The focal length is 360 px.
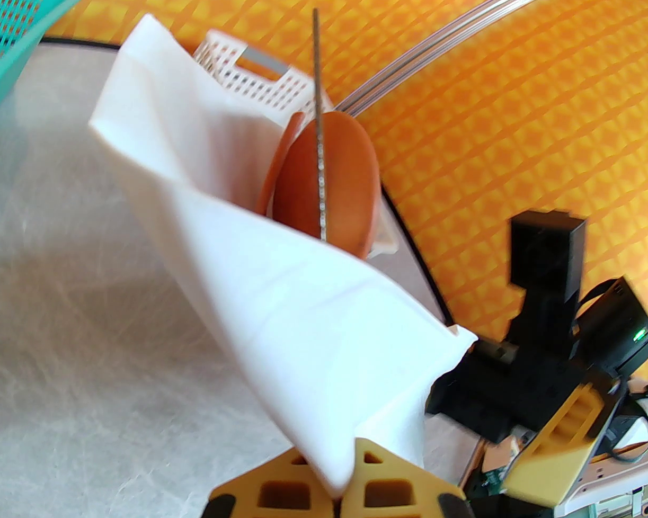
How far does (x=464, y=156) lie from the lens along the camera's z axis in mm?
640

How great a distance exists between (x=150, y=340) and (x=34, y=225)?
0.126m

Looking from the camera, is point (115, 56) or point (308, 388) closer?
point (308, 388)

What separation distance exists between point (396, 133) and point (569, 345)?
63.1 cm

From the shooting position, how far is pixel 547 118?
1.741 feet

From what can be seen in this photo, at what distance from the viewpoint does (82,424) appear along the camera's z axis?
0.161 m

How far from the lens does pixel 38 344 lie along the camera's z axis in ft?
0.528

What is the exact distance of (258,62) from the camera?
41.0 cm

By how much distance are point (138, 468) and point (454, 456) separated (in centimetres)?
44.6

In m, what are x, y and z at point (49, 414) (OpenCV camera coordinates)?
(-0.167, 0.092, 0.146)

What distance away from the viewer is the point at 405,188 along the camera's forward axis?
720mm

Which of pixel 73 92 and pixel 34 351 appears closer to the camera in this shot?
pixel 34 351

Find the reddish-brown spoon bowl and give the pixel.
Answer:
(330, 184)

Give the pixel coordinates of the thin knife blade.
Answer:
[318,147]

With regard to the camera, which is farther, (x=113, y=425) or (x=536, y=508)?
(x=536, y=508)

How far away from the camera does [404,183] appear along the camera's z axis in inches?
28.37

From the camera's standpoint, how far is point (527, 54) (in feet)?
1.712

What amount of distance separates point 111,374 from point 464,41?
79.6 centimetres

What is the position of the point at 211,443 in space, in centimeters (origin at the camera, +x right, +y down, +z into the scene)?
(-8.2, 13.3, 22.3)
